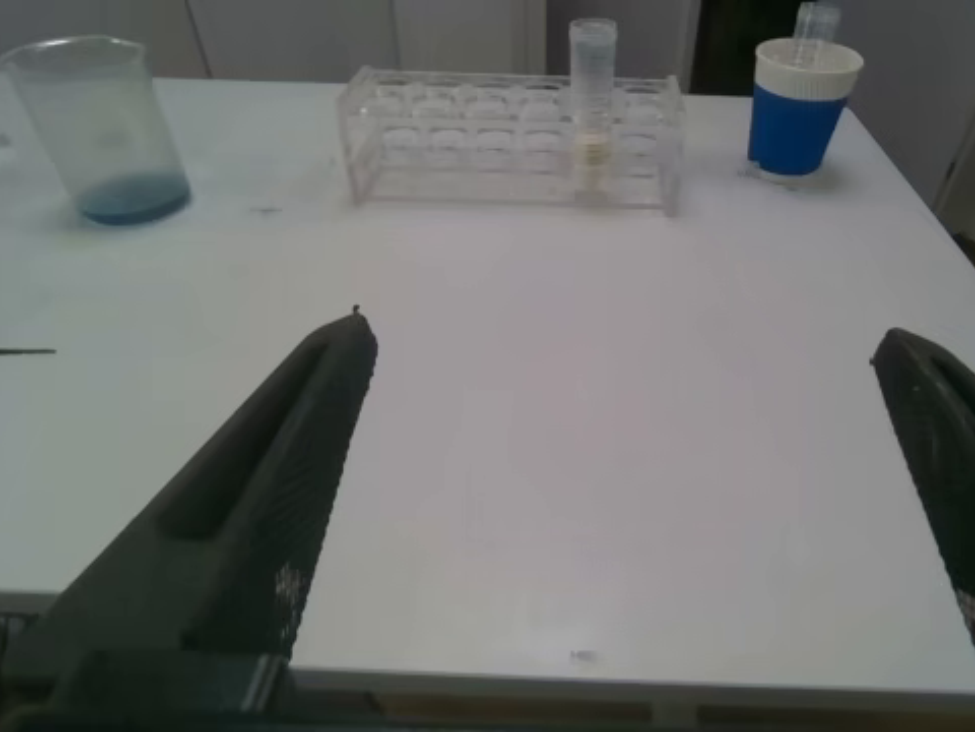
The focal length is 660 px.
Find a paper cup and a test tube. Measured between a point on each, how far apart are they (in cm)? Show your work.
Paper cup: at (803, 94), depth ≈ 47.4 cm
Test tube: at (596, 68), depth ≈ 43.7 cm
Difference in the image plane ≈ 15.1 cm
Depth difference = 47.4 − 43.7 = 3.7 cm
Total distance = √(difference in the image plane² + depth difference²) = √(15.1² + 3.7²) = 15.5 cm
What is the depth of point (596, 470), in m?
0.305
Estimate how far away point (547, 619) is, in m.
0.252
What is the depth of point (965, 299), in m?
0.409
